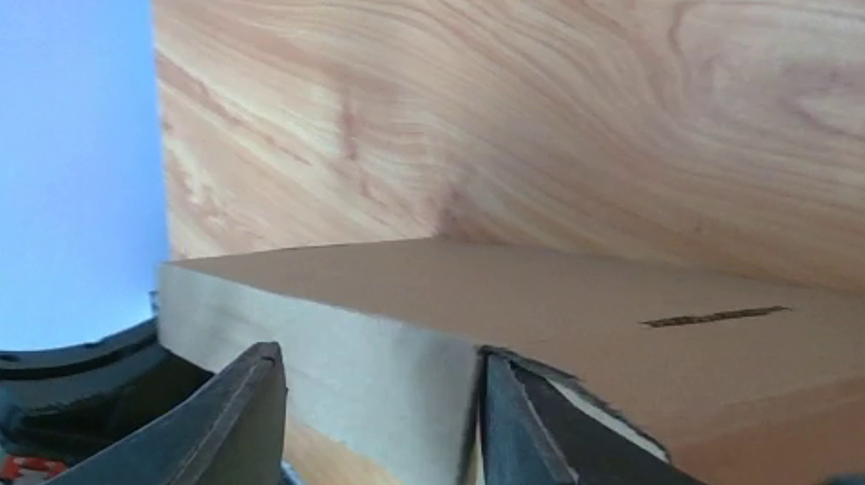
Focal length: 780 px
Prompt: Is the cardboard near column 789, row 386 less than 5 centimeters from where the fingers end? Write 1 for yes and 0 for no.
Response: 0

